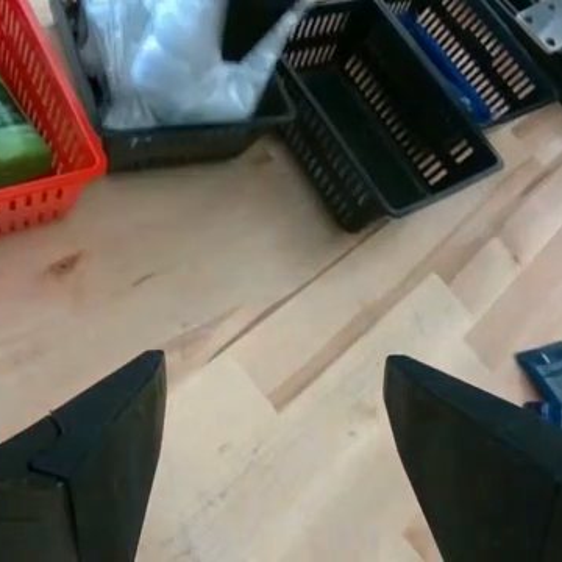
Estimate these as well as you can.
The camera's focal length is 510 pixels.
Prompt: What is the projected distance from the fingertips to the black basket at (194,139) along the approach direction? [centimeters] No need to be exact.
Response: around 19 cm

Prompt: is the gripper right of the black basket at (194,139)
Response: yes

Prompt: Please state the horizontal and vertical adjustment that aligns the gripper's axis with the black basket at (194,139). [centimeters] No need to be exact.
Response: left by 3 cm, then up by 4 cm

